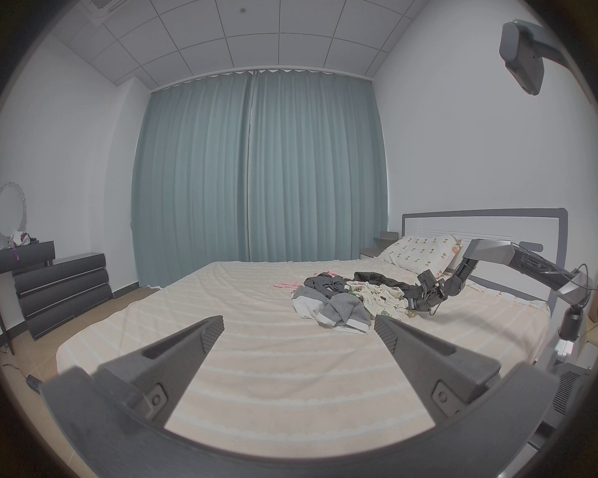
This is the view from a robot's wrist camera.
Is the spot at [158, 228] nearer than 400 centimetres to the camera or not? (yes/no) Yes.
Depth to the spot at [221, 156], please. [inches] 62.7 inches.
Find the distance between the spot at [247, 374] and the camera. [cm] 30.6 centimetres.
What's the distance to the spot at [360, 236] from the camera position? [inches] 74.1 inches.
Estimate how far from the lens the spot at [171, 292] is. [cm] 74.6 centimetres.
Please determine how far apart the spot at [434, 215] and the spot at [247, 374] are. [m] 1.563 metres.
